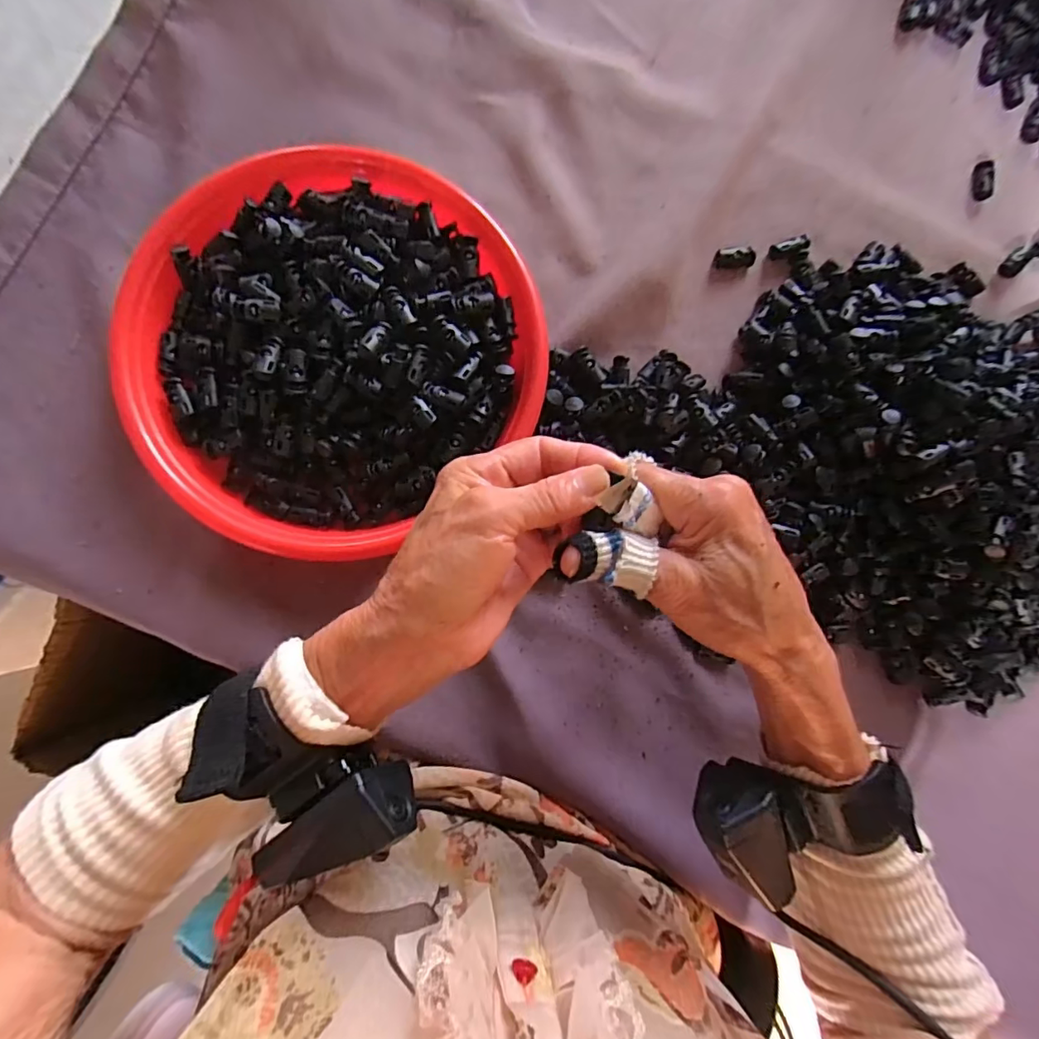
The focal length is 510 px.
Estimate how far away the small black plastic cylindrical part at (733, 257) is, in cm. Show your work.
Endpoints: (712, 260), (756, 258)
True span ≈ 3.2 cm
Span in pixels = sqrt((756 - 712)^2 + (260 - 258)^2) = 44 px
Depth = focal length * true span / span in pixels = 510 * 3.2 / 44 = 37.1 cm
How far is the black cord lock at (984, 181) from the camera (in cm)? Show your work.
Endpoints: (983, 159), (981, 203)
True span ≈ 3.3 cm
Span in pixels = sqrt((983 - 981)^2 + (203 - 159)^2) = 44 px
Depth = focal length * true span / span in pixels = 510 * 3.3 / 44 = 38.2 cm
